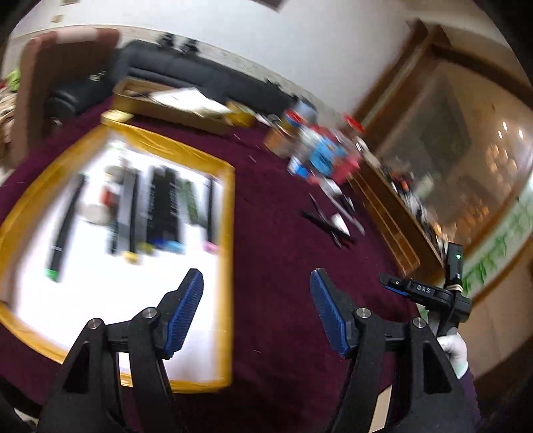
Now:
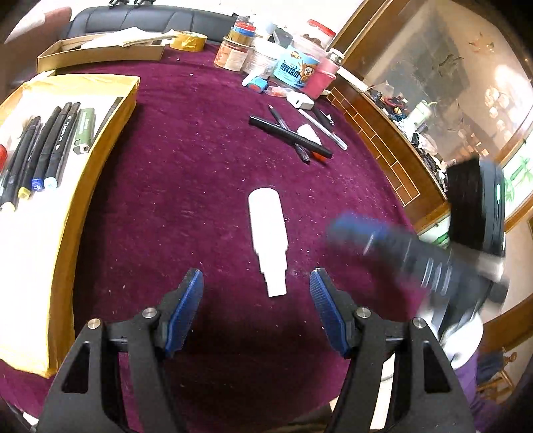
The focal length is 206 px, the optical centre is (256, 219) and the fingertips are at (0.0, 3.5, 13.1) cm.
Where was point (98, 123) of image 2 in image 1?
[202, 201]
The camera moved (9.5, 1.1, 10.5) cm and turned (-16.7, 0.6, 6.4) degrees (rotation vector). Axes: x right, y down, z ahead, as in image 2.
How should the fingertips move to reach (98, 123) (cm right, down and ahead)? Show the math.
Match in image 1: (202, 201)
Lens distortion: too large to triangulate
Estimated depth ≈ 17.0 cm
Right of the camera ≈ -18.7 cm
Down from the camera ≈ -11.3 cm
Offset = (right, down, depth) - fingertips = (-18.7, -11.3, 17.0) - (0.0, 3.5, 13.1) = (-18.7, -14.8, 3.9) cm
Between the fingers? no
